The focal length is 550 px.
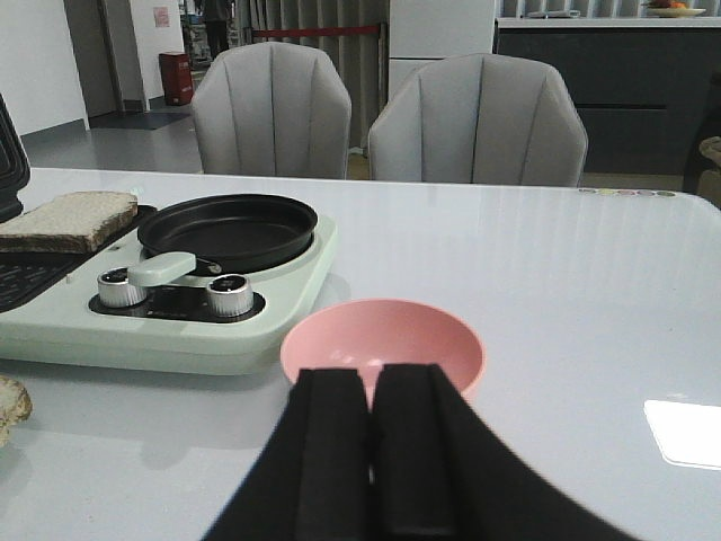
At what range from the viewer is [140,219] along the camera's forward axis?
0.593 m

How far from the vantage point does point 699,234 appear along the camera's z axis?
689 mm

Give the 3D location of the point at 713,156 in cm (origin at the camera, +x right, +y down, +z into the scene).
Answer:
(95.1, -27.1, 149.3)

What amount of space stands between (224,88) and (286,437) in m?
1.781

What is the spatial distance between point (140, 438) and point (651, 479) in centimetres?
32.4

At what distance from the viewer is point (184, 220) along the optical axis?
564mm

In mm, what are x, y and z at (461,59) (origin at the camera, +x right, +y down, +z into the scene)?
(247, -471, 1325)

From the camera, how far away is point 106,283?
0.408 metres

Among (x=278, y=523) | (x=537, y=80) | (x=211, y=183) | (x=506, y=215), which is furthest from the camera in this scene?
(x=537, y=80)

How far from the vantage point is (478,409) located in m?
0.394

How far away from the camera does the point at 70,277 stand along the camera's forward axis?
1.512ft

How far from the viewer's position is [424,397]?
0.103m

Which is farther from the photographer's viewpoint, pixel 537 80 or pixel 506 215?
pixel 537 80

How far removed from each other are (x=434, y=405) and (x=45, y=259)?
19.79 inches

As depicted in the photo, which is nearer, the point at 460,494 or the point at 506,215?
the point at 460,494

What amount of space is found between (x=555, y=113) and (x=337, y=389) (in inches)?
48.15

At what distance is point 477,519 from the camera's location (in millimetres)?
71

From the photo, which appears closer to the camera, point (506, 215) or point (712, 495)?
point (712, 495)

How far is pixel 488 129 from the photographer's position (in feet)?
4.289

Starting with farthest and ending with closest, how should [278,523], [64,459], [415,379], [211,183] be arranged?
1. [211,183]
2. [64,459]
3. [415,379]
4. [278,523]

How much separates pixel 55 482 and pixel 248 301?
0.161 metres

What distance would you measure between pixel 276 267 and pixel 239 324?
0.299 ft

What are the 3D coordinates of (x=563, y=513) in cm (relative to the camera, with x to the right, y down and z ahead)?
(2.6, 3.2, 7.1)
